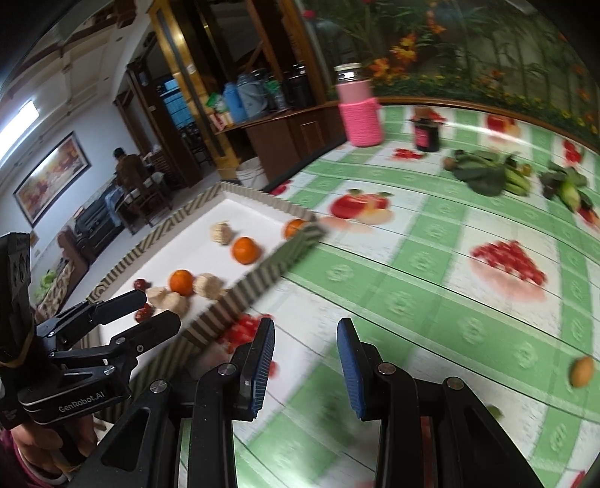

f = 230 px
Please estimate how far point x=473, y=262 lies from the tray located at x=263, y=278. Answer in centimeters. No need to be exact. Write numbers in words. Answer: Twenty-one centimetres.
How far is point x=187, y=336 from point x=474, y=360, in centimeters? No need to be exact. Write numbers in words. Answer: Twenty-three centimetres.
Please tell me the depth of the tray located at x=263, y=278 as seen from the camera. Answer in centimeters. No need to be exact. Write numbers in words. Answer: Twenty-two centimetres.
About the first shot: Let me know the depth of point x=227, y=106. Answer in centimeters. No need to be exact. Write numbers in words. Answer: One hundred forty-one centimetres.
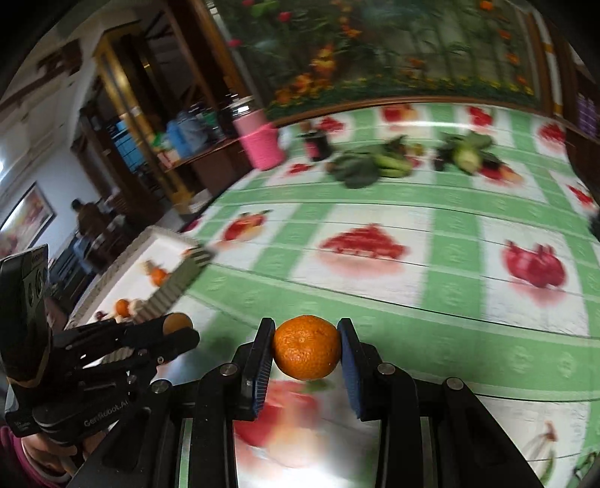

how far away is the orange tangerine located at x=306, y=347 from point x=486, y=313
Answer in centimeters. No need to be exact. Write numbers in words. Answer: Sixteen centimetres.
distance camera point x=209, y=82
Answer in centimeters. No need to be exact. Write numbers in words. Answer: One hundred twelve centimetres.
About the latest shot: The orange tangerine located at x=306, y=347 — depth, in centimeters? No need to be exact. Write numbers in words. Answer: Ten centimetres.
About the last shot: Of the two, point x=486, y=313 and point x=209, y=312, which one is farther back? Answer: Point x=209, y=312.
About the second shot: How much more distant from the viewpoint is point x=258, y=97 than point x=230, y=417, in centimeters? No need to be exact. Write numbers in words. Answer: One hundred fourteen centimetres.
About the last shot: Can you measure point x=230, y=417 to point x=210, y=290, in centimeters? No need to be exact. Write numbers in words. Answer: Twenty-four centimetres.
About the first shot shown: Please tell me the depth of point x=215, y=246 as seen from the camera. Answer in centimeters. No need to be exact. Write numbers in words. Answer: Thirty centimetres.
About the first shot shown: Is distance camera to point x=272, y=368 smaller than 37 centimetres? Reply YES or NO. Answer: YES.
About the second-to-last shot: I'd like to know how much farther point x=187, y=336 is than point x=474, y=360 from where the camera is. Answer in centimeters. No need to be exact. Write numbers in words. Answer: Five centimetres.
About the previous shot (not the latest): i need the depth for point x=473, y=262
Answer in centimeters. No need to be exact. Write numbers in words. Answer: Eighteen centimetres.
